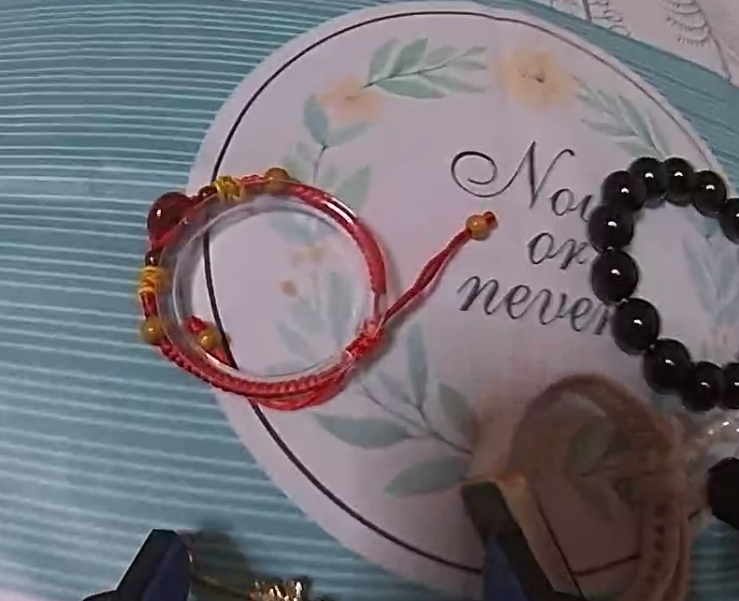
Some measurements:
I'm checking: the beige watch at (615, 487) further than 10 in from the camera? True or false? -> false
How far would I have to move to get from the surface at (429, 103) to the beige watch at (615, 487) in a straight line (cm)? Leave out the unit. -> 13.1
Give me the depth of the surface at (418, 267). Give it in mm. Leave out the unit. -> 158
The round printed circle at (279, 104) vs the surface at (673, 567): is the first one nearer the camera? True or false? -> false
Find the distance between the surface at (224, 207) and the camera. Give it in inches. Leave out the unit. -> 6.0
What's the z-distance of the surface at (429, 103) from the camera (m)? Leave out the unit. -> 0.180
